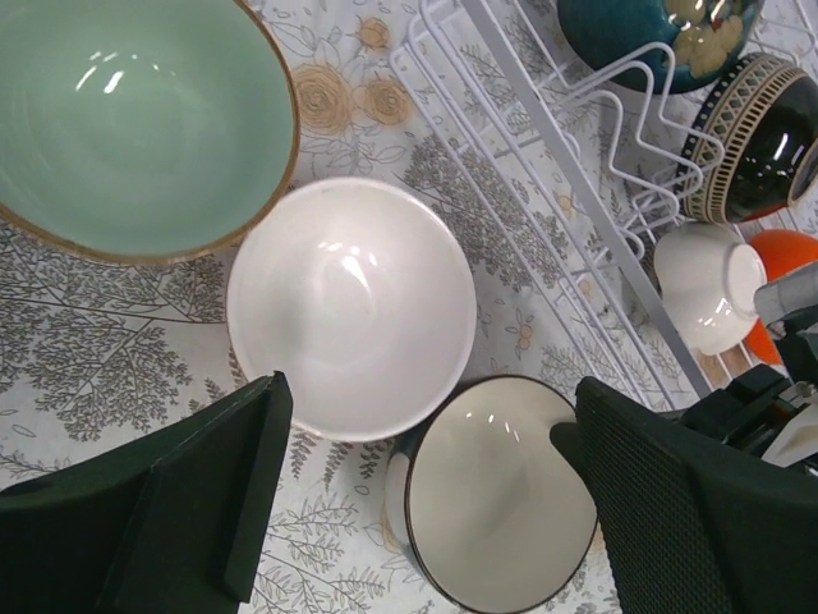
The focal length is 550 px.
If the robot grabbed at the view's centre and missed the orange bowl @ (786, 248), which way should the next attempt move, left or right? Return JSON.

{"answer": "right"}

Of right or left, which half of the picture lacks the pale green bowl @ (109, 105)? Return JSON.

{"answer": "right"}

If you read the photo like a line of Hebrew text, does the small white bowl @ (707, 265) come before or after the middle? Return JSON.

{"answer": "before"}

